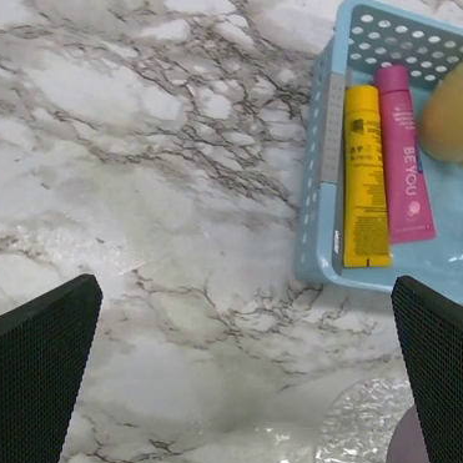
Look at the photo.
(1) When the yellow toothpaste is dragged toward the photo's centre, which side of it leads, right or left?
Solution: Left.
(2) If this photo were flipped vertically, which side would the yellow toothpaste be on, left or right?
Solution: Right.
